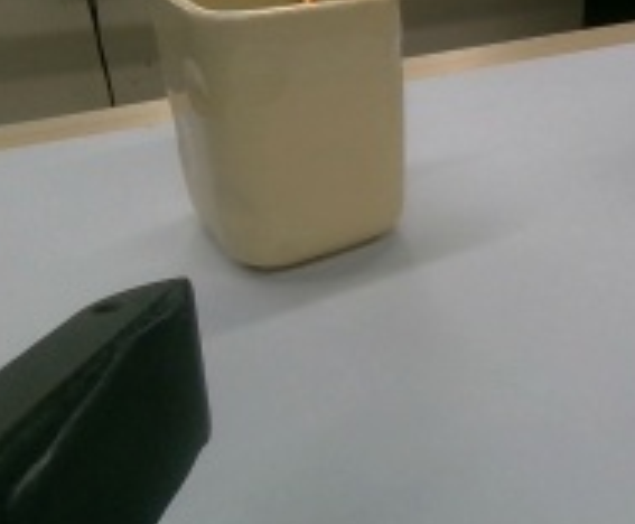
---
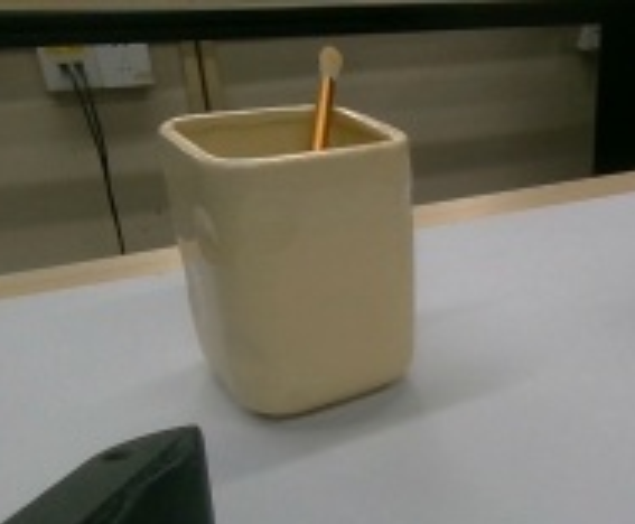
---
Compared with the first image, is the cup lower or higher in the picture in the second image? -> lower
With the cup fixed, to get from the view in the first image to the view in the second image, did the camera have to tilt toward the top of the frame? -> yes
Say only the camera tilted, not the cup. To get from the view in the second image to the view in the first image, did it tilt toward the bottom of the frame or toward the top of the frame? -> toward the bottom of the frame
